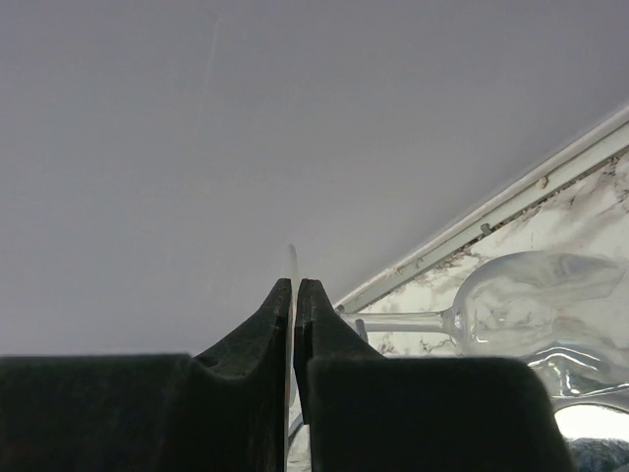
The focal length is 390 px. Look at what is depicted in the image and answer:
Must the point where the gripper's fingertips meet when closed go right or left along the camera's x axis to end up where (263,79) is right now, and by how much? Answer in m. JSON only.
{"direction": "left", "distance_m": 0.028}

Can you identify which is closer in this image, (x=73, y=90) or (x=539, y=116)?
(x=73, y=90)

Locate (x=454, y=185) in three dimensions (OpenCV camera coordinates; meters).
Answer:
(0.138, -0.053, 0.387)

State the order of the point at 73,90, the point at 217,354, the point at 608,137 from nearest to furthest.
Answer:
the point at 217,354, the point at 73,90, the point at 608,137

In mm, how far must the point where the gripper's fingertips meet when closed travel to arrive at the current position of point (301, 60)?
163

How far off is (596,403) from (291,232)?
32.0 centimetres

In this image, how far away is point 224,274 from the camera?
567 millimetres

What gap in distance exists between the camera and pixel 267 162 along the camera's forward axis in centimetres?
33.7

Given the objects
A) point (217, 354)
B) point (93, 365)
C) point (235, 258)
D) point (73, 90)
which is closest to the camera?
point (93, 365)

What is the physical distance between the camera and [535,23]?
231 mm

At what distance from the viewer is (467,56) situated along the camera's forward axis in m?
0.250

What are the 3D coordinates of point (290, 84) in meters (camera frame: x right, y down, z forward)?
(-0.018, -0.104, 0.262)

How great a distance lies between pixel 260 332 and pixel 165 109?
236 mm

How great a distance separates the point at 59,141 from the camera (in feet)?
0.969

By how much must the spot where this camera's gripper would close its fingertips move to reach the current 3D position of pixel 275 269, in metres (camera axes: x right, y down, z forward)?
(-0.052, 0.028, 0.411)

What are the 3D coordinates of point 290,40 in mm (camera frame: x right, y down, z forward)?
(-16, -119, 232)

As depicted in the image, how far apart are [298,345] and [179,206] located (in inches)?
13.30

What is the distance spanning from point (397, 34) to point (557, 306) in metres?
0.233

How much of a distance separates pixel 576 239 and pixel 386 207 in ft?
0.579

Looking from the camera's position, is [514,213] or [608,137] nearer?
[608,137]

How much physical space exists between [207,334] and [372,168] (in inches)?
26.73

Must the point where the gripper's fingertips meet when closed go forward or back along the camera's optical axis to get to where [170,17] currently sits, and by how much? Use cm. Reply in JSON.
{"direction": "forward", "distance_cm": 6.5}

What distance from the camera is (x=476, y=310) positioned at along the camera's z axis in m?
0.337

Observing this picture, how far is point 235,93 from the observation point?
0.266m

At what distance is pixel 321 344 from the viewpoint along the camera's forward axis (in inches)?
3.27

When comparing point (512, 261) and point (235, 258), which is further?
point (235, 258)

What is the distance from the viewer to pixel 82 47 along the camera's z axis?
227 mm
